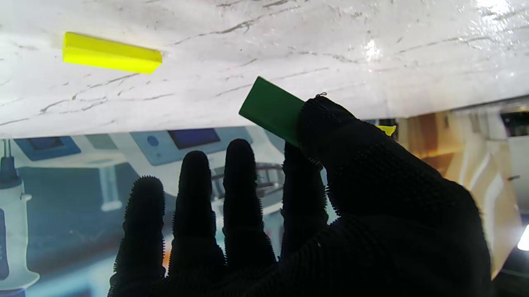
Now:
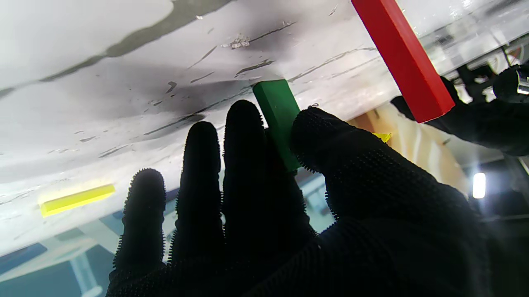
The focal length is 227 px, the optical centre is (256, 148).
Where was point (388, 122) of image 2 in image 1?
[455, 135]
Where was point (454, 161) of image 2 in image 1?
[514, 202]
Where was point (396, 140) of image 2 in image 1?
[458, 159]
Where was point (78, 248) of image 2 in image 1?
[108, 160]
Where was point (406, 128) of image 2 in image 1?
[475, 149]
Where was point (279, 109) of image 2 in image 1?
moved
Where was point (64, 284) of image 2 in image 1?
[89, 189]
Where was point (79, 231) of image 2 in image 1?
[113, 144]
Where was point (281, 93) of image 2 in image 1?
moved
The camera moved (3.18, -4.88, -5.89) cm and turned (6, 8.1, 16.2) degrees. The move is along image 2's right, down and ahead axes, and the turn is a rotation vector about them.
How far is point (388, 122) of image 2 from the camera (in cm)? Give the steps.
In image 1: (455, 135)
Lens distortion: small
Corrected for the turn = (455, 135) rotated by (-6, -8.1, -16.2) degrees = (396, 114)
Parallax in x = 396 - 388 = 8 px, too small to triangulate
Estimated depth: about 155.8 cm
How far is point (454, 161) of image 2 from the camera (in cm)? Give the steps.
In image 1: (514, 202)
Lens distortion: too large to triangulate
Estimated depth: about 205.0 cm
